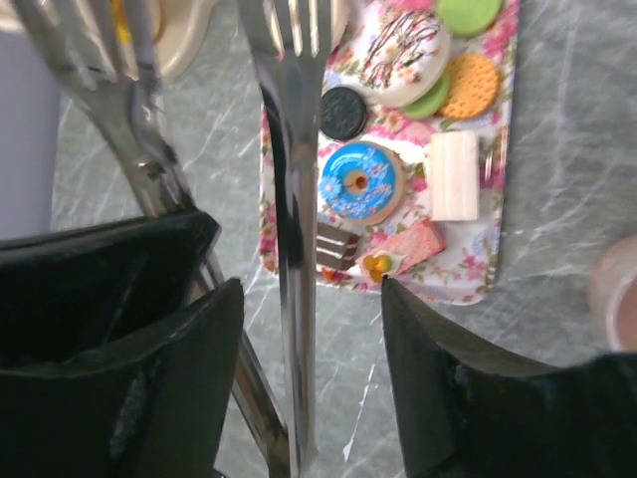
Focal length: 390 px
Query: Tell me how far into the scene the spot at pixel column 169, row 279 sits, measured from the camera.
A. 14.8 cm B. 24.8 cm
Result: A. 14.8 cm
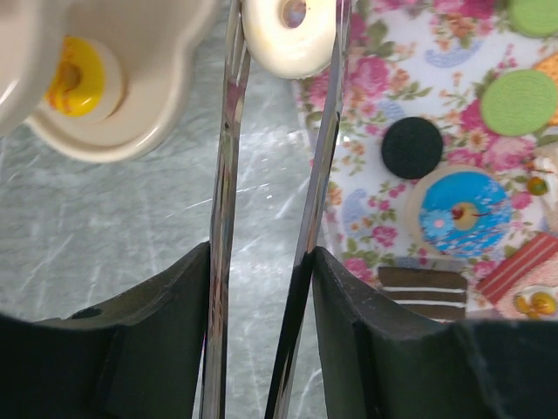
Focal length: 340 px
Query: Tell me how far into the scene the spot at pixel column 490, row 17 sits, measured from the camera.
A. 48.6 cm B. 24.1 cm
Result: B. 24.1 cm
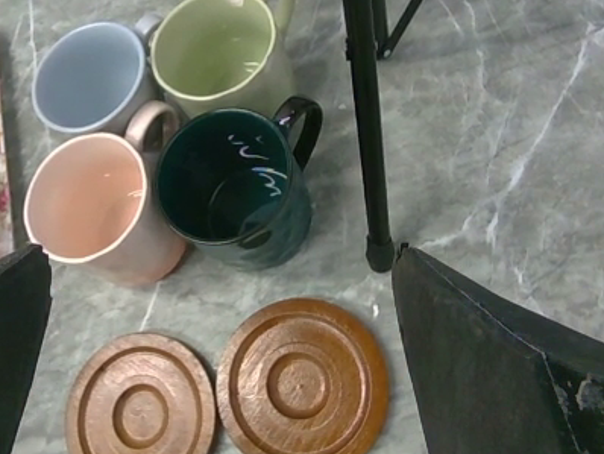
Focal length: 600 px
Query: Tell me how far into the scene the spot at pixel column 163, row 453 sits, measured from the camera.
A. 84.2 cm B. 181.5 cm C. 18.1 cm D. 39.0 cm
Result: D. 39.0 cm
